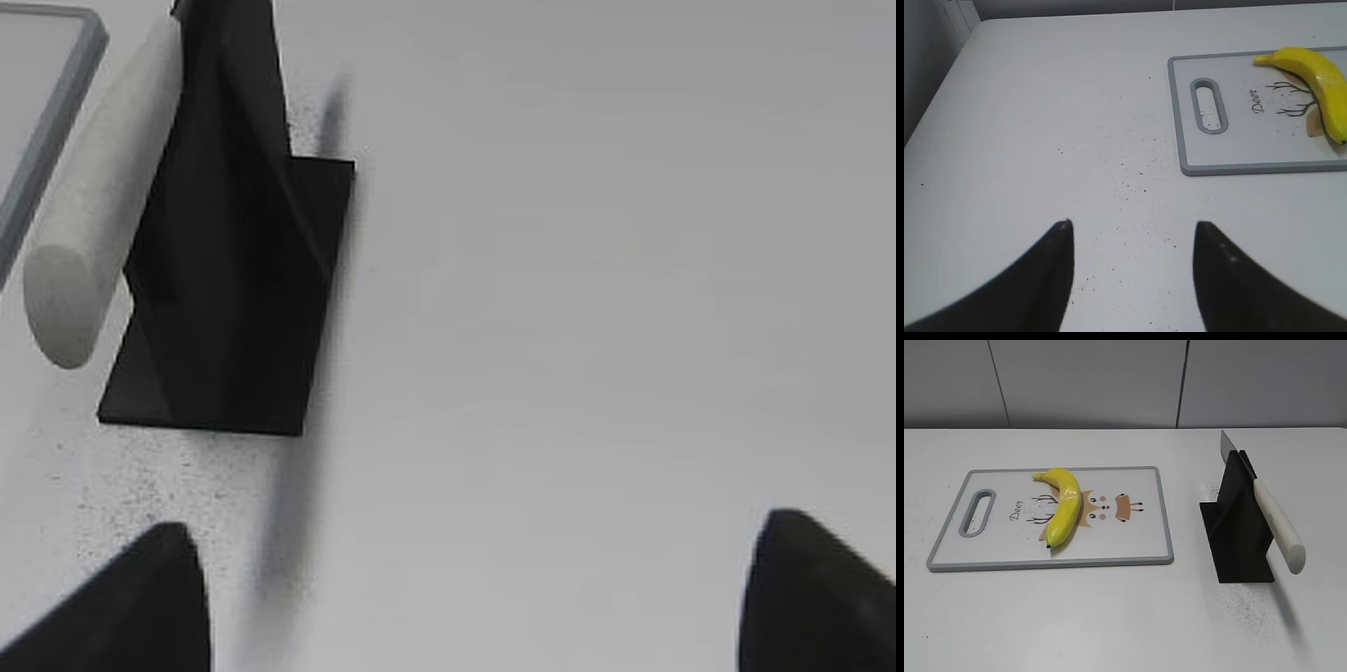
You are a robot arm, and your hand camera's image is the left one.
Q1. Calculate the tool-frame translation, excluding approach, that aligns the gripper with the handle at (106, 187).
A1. Approximately 9.6 cm to the left and 0.4 cm up.

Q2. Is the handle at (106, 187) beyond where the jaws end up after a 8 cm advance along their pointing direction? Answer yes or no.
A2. yes

